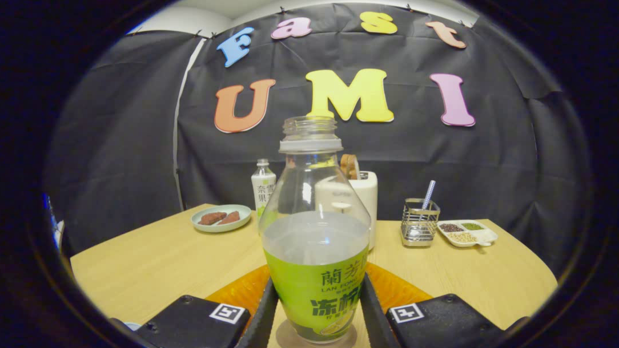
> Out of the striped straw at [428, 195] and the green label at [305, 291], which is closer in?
green label
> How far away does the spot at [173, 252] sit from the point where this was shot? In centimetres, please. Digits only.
31.3
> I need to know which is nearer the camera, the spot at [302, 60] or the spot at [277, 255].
spot at [277, 255]
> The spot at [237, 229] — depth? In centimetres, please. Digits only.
50.1
